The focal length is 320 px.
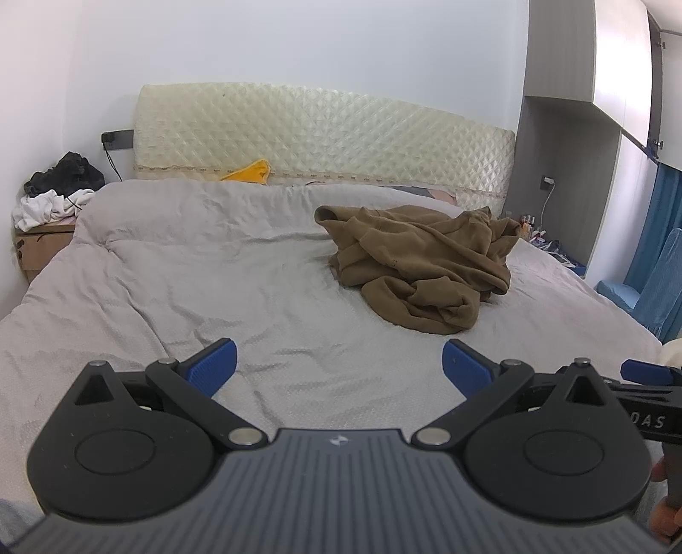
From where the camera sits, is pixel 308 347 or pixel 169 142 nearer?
pixel 308 347

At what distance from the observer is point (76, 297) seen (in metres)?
0.571

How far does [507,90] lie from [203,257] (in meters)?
1.867

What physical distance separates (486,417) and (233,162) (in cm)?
142.4

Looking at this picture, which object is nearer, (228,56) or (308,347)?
(308,347)

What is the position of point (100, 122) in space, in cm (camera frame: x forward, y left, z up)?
(110.1, 116.5, 75.0)

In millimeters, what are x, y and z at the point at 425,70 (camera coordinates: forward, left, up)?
(1382, -426, 1062)

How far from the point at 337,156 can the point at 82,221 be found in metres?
1.097

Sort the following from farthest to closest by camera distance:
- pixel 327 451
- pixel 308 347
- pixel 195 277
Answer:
1. pixel 195 277
2. pixel 308 347
3. pixel 327 451

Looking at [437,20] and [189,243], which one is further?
[437,20]

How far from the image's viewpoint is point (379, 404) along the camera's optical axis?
0.506m

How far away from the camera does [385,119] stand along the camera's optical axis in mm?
1393

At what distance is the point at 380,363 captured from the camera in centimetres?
60.4

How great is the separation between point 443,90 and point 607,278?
1.683 metres

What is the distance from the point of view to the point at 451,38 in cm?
132.4

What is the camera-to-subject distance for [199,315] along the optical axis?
641 millimetres

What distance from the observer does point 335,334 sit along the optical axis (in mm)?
664

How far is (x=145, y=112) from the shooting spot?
1.094 m

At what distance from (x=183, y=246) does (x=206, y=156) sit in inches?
22.37

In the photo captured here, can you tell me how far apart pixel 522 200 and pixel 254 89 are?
166.6 cm

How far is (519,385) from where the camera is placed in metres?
0.080

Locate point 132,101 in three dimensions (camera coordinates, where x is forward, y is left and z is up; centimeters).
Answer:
(110.9, 98.0, 82.2)

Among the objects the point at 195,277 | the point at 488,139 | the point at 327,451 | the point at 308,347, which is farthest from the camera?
the point at 488,139
